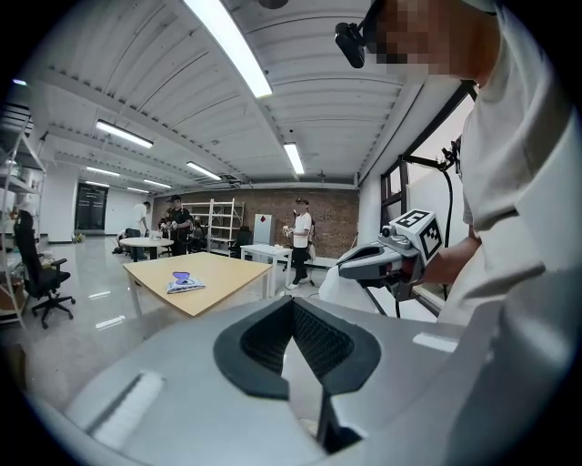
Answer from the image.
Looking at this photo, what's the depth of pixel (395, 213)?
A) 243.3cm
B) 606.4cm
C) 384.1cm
A)
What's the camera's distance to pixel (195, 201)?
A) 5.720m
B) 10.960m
A)
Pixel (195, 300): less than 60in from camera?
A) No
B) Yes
B)
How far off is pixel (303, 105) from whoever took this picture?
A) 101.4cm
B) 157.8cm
B)
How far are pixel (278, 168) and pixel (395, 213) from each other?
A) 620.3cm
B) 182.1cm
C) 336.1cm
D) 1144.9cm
C)
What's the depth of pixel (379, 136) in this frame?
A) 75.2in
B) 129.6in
A)
